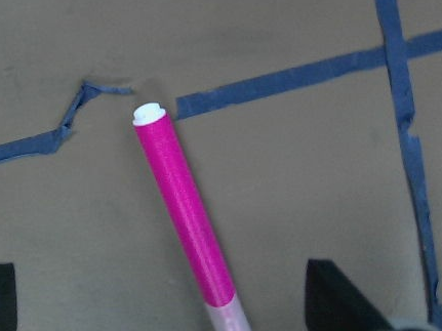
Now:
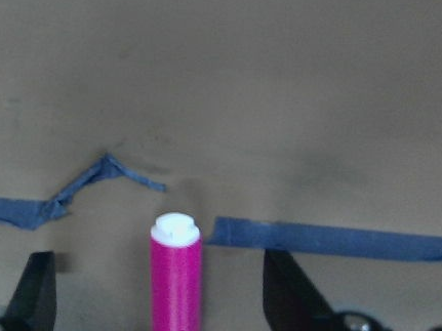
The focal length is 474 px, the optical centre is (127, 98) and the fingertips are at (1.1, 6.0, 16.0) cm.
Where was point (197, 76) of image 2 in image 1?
[123, 7]
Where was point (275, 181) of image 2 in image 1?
[207, 59]
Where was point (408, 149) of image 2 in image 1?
[289, 3]
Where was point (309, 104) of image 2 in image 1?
out of view
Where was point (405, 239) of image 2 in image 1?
[315, 66]
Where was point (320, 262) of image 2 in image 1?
[263, 104]
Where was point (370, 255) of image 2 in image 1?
[296, 86]
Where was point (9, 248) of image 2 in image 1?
[44, 170]
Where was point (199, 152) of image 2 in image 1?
[145, 58]
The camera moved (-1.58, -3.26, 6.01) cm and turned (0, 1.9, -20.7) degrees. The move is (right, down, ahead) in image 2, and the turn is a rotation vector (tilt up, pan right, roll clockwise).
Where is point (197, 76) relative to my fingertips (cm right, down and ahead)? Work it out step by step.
Same point in image 1: (123, 7)
Lens distortion: small
With the camera's turn undone = (123, 7) rotated by (0, -1.9, 20.7) degrees = (140, 9)
Shift in y = 9 - 76 = -67 px
Pixels from centre = 9 - 98 = -89 px
Depth = (focal length * move down - pixels from centre * move ahead) / shift = (474 * (-3.26) - (-89) * 6.01) / (-67) = (-1545.24 - (-534.89)) / (-67) = -1010.35 / (-67) = 15.1 cm
Right of the camera = (x - centre x) * depth / focal length = (197 - 127) * 15.1 / 474 = 2.2 cm
Down from the camera = (y - centre y) * depth / focal length = (76 - 98) * 15.1 / 474 = -0.7 cm
From the fingertips = (right, down, depth) - fingertips = (2.2, -0.7, 15.1) - (1.1, 6.0, 16.0) = (1.1, -6.7, -0.9) cm
Would closing now pinch that exact spot? no
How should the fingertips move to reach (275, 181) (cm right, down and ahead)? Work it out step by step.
Same point in image 1: (207, 59)
Lens distortion: small
With the camera's turn undone = (207, 59) rotated by (0, -1.9, 20.7) degrees = (200, 87)
Shift in y = 87 - 181 = -94 px
Pixels from centre = 87 - 98 = -11 px
Depth = (focal length * move down - pixels from centre * move ahead) / shift = (474 * (-3.26) - (-11) * 6.01) / (-94) = (-1545.24 - (-66.11)) / (-94) = -1479.13 / (-94) = 15.7 cm
Right of the camera = (x - centre x) * depth / focal length = (275 - 127) * 15.7 / 474 = 4.9 cm
Down from the camera = (y - centre y) * depth / focal length = (181 - 98) * 15.7 / 474 = 2.7 cm
From the fingertips = (right, down, depth) - fingertips = (4.9, 2.7, 15.7) - (1.1, 6.0, 16.0) = (3.8, -3.3, -0.3) cm
Would closing now pinch that exact spot? no
